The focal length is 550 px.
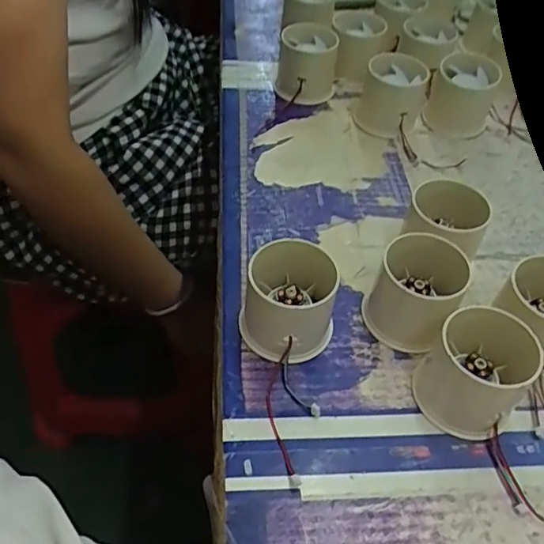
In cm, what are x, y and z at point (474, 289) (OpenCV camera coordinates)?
(13.6, 1.1, 36.9)

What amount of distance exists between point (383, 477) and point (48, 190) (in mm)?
399

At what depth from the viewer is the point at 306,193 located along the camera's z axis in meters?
0.42

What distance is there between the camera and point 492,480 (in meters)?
0.29

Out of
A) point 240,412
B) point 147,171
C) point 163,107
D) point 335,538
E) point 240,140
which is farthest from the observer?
point 163,107

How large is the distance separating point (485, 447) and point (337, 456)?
0.08m

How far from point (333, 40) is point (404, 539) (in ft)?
1.27

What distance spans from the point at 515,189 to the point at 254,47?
1.055ft

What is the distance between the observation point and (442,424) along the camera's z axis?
0.988 ft

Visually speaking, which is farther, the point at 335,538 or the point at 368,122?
the point at 368,122

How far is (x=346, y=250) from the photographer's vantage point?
0.38 m

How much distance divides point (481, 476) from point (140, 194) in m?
0.41

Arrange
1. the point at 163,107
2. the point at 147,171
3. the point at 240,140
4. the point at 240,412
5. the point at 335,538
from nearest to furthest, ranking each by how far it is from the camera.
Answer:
the point at 335,538, the point at 240,412, the point at 240,140, the point at 147,171, the point at 163,107

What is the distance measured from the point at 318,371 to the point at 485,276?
144mm

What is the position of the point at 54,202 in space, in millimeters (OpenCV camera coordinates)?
(-212, -68, 537)

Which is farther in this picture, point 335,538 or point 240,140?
point 240,140

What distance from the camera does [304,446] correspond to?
29.0cm

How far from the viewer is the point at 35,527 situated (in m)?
0.24

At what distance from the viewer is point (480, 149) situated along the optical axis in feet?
1.56

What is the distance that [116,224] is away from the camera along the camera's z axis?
22.52 inches

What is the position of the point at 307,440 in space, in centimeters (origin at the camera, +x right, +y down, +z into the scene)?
(1.9, 8.9, 29.3)

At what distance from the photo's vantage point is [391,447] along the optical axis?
0.961 feet

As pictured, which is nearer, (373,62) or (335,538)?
(335,538)
